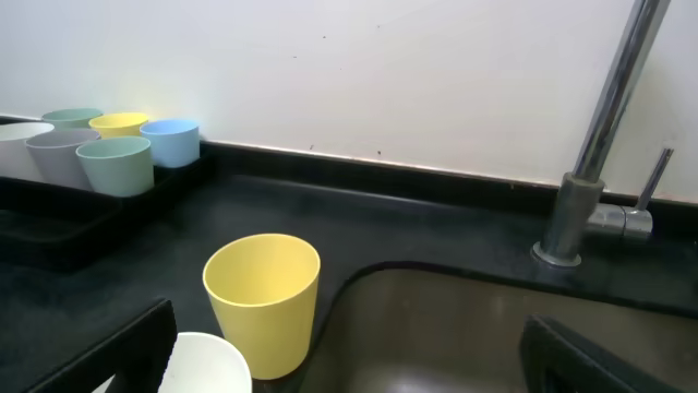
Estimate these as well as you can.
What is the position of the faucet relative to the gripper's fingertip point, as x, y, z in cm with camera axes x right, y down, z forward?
23.3, -1.6, 25.1

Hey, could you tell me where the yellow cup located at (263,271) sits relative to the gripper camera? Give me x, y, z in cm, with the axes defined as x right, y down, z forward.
-6.7, 5.7, 28.4

